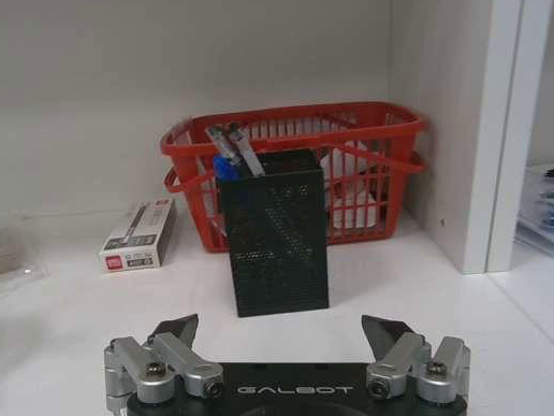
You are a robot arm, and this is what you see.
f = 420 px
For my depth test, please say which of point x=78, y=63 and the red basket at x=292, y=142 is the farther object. point x=78, y=63
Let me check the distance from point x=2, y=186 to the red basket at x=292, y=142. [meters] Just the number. 0.434
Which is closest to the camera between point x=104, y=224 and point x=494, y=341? point x=494, y=341
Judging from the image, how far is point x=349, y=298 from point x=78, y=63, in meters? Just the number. 0.422
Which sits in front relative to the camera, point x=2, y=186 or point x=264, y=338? point x=264, y=338
